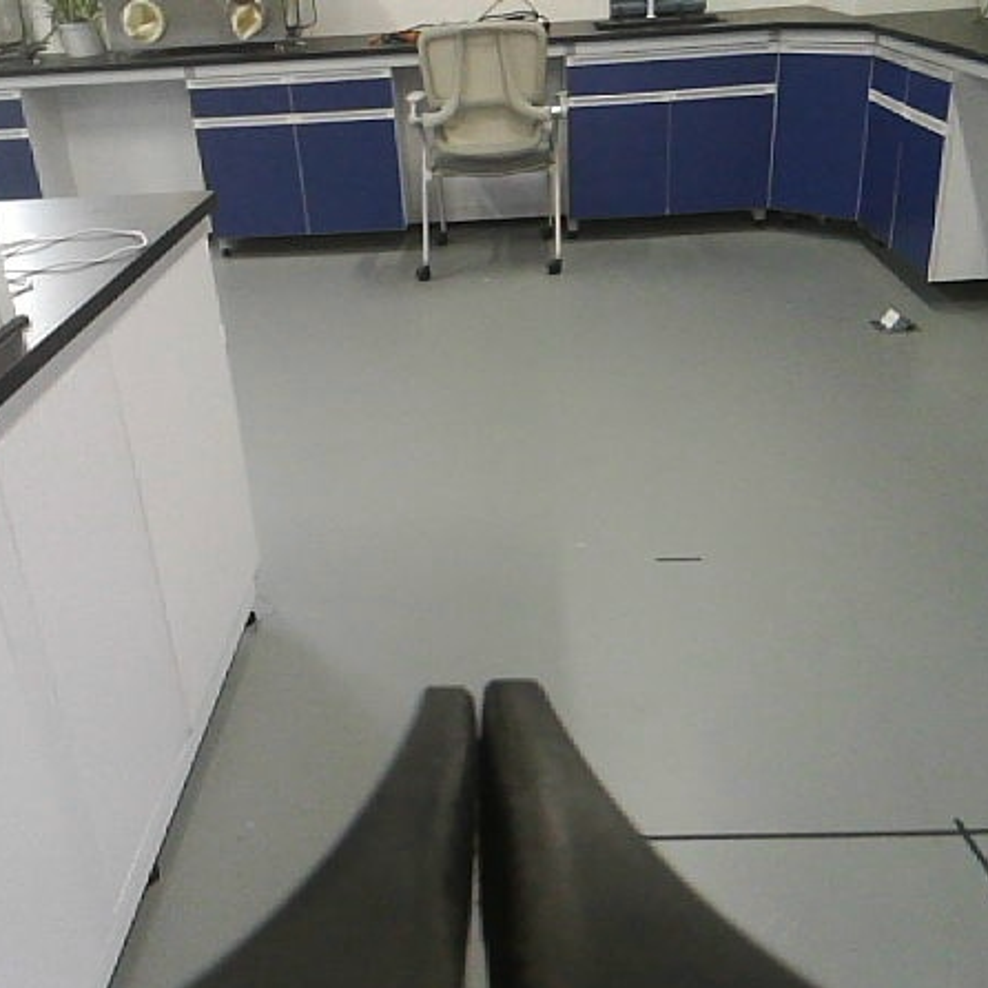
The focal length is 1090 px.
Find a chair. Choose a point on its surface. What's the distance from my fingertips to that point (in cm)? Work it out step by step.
Where the fingertips would meet: at (479, 757), depth ~ 12.0 cm
Chair: at (486, 100), depth ~ 380.2 cm
Forward = object depth - fingertip depth = 380.2 - 12.0 = 368.2 cm
Right of the fingertips ~ 3.3 cm
Down from the fingertips ~ -135.9 cm
Straight-line distance = sqrt(forward**2 + right**2 + down**2) = sqrt(368.2**2 + 3.3**2 + (-135.9)**2) = 392.5 cm
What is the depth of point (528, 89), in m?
3.77
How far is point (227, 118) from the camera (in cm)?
426.5
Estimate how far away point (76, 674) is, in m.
1.25
